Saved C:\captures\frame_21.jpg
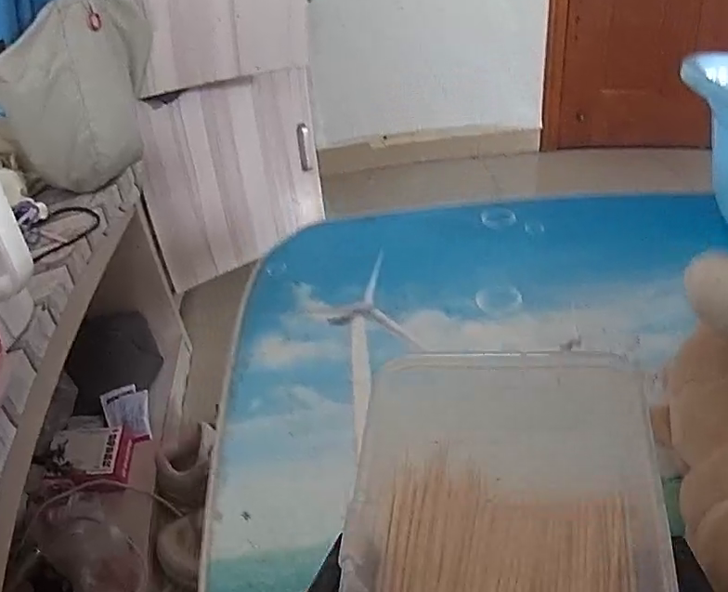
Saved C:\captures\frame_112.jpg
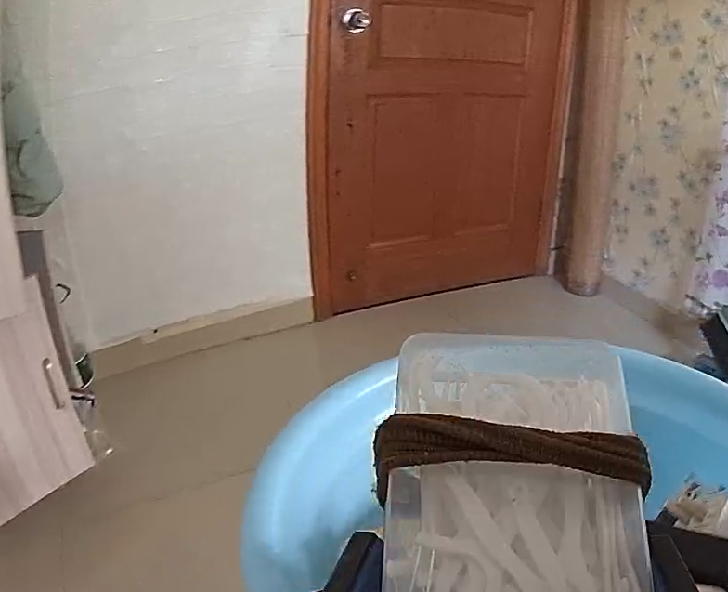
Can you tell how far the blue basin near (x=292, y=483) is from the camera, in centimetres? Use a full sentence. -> The blue basin near (x=292, y=483) has a depth from the camera of 22cm.
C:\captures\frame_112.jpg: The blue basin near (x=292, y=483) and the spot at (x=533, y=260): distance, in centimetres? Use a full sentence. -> The segment joining the blue basin near (x=292, y=483) and the spot at (x=533, y=260) has a length of 190cm.
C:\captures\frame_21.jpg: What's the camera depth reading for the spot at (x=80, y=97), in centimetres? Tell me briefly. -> The spot at (x=80, y=97) sits 71cm from the camera.
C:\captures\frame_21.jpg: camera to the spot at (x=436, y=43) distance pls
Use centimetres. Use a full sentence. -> Seen from the camera, the spot at (x=436, y=43) lies at a depth of 152cm.
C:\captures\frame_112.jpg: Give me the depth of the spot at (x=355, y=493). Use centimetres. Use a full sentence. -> The picture puts the spot at (x=355, y=493) at a depth of 25cm.
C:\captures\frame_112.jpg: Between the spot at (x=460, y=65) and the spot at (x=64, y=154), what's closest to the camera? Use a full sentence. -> Checking the spot at (x=460, y=65) against the spot at (x=64, y=154), the one with less depth is the spot at (x=64, y=154).
